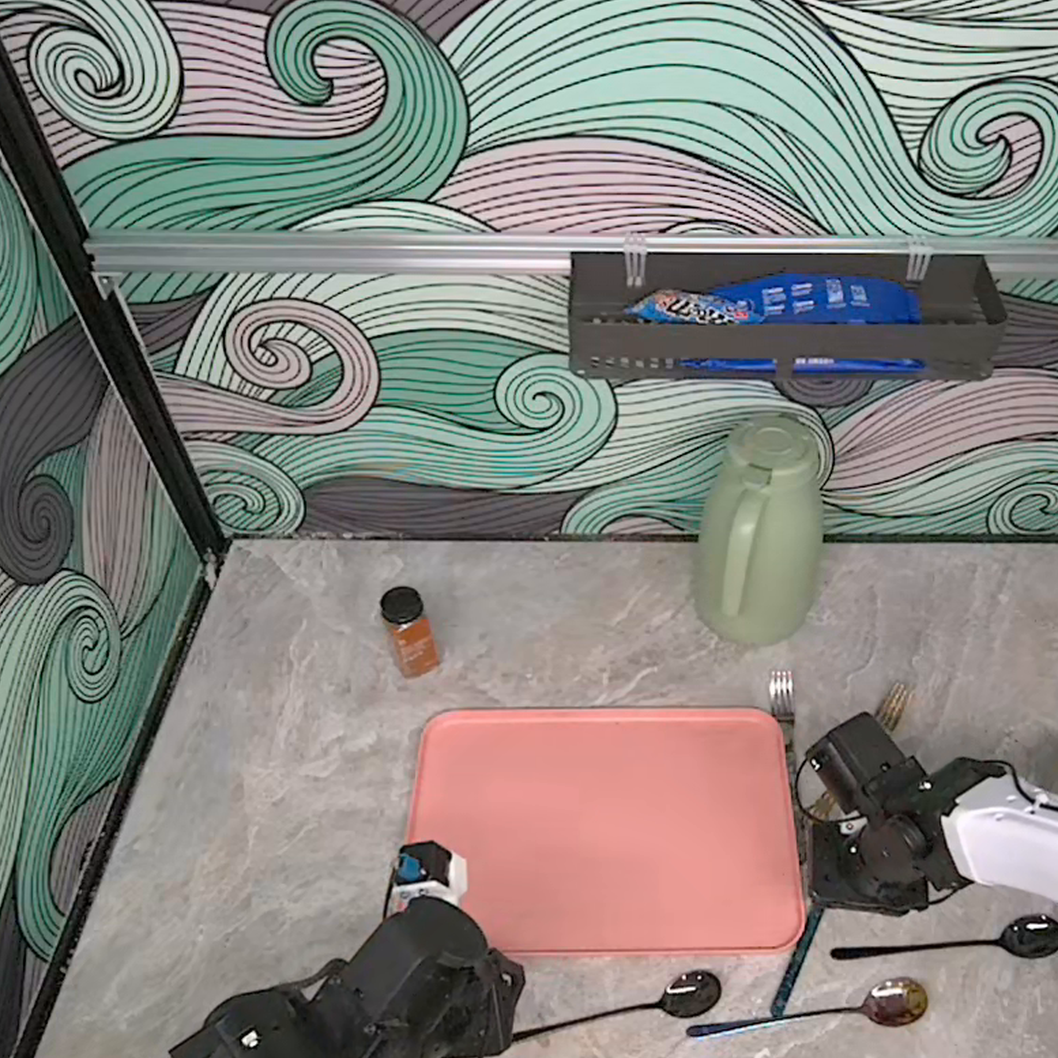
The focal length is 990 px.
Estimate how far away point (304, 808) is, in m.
0.994
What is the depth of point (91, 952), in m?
0.899
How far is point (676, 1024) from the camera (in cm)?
86.2
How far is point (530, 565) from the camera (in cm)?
121.8
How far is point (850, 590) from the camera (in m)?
1.197
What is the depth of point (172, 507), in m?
1.195
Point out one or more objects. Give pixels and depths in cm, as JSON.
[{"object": "green plastic pitcher", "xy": [761, 538], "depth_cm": 97.7}, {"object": "small black spoon", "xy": [1030, 938], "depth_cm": 87.3}, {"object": "orange spice jar", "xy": [415, 647], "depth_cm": 106.3}]
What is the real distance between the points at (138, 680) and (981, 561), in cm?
100.1
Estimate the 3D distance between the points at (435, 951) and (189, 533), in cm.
85.0
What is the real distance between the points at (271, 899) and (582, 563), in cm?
51.7
